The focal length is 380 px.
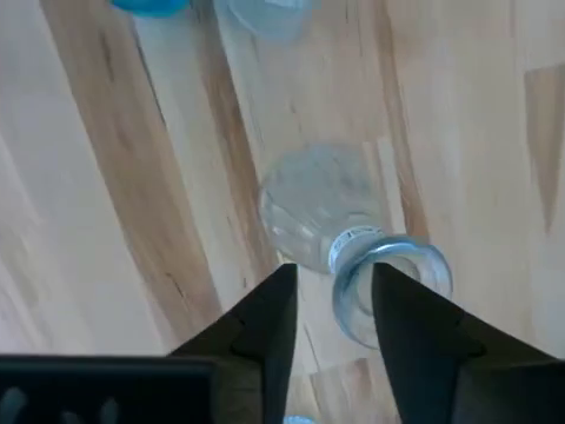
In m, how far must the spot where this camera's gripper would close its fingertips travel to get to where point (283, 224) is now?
0.134

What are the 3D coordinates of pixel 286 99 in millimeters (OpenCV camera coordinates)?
(3, -66, 224)

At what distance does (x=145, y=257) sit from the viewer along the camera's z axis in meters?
0.241

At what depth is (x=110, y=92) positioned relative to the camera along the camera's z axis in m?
0.217

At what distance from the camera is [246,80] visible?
22.0cm

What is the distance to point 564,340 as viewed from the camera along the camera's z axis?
11.08 inches

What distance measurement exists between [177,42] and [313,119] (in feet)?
0.284

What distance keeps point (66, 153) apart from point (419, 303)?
8.52 inches

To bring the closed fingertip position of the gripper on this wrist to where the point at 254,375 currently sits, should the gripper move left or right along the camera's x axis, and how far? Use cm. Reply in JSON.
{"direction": "left", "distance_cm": 2.0}

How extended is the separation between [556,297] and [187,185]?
27.6 cm

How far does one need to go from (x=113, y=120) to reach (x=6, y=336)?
15.3 centimetres

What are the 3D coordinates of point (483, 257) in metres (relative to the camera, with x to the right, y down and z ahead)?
(0.141, 0.032, 0.258)

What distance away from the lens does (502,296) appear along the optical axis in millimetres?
267

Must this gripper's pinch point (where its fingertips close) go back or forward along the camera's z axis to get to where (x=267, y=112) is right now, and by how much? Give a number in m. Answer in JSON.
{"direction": "forward", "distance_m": 0.117}

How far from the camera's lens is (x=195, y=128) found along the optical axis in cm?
22.5

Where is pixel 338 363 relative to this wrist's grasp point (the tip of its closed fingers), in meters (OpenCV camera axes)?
(0.024, 0.088, 0.161)

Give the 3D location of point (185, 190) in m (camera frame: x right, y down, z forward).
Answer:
(-0.058, -0.013, 0.233)

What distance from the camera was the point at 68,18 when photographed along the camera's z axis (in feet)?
0.678

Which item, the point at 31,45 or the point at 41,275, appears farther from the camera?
the point at 41,275

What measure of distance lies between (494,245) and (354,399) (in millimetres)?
152

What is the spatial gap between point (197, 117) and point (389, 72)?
0.116 m

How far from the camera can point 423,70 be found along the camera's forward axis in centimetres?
22.5

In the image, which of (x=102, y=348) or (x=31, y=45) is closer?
(x=31, y=45)

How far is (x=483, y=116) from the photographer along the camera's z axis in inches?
9.24

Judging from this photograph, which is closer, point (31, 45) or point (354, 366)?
point (31, 45)
